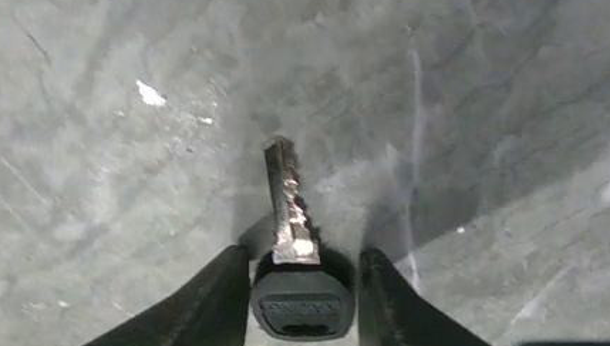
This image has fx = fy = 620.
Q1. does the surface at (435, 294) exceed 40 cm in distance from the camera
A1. No.

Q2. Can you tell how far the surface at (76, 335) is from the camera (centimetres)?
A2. About 18 cm.

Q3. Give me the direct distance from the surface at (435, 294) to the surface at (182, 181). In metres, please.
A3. About 0.07 m.

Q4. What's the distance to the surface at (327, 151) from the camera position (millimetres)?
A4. About 129 mm.

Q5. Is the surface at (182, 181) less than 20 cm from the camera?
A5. Yes.

